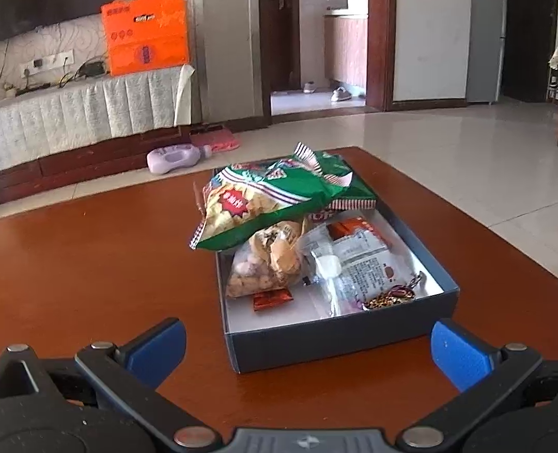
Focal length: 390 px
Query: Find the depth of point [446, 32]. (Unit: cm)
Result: That's 254.8 centimeters.
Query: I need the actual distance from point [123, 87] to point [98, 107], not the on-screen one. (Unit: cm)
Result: Roughly 16.3 centimeters.
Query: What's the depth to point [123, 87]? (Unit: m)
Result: It's about 1.686 meters away.
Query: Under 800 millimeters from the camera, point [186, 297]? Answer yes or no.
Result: Yes
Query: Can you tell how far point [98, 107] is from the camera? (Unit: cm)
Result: It's roughly 169.2 centimeters from the lens.
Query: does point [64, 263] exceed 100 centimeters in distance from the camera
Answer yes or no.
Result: No
